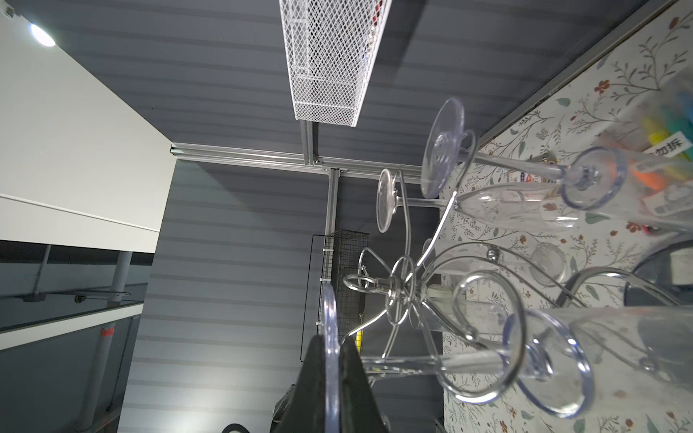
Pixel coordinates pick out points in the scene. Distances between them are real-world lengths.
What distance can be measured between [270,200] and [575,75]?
78.9 centimetres

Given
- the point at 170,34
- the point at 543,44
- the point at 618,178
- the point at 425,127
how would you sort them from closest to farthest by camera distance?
1. the point at 618,178
2. the point at 543,44
3. the point at 170,34
4. the point at 425,127

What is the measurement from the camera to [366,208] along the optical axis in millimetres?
866

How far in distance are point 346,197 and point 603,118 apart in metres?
0.63

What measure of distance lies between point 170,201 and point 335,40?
0.79m

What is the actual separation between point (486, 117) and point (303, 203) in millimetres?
581

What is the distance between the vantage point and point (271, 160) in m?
0.86

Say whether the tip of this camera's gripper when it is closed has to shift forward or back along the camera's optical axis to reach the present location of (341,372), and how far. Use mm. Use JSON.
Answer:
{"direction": "back", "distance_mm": 21}

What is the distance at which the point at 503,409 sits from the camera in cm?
49.0

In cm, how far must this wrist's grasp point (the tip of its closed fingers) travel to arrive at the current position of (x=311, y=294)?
72.8

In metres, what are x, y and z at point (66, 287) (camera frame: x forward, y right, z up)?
(2.051, -2.266, -0.610)

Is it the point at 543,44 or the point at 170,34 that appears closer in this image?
the point at 543,44

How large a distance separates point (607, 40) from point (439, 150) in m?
0.42

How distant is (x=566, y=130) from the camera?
403 millimetres

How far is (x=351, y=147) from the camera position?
77.3 cm

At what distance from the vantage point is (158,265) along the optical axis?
2.561ft

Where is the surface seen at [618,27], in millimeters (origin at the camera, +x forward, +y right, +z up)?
(349, 409, 246)

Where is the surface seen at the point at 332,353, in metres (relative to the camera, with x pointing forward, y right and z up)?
(0.078, 0.000, -0.043)

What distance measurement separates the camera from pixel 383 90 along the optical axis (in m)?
0.53

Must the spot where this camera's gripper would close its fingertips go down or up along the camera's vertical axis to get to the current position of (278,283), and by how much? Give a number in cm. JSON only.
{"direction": "down", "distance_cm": 17.0}

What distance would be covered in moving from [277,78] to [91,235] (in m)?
2.11

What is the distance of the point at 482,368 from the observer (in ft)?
0.38

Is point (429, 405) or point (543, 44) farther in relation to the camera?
point (429, 405)

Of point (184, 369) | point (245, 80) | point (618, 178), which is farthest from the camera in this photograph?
point (184, 369)

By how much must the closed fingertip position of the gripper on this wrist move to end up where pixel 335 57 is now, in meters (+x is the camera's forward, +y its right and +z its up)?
(0.219, 0.004, 0.236)

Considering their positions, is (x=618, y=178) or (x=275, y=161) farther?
(x=275, y=161)

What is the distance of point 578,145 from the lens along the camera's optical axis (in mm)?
383
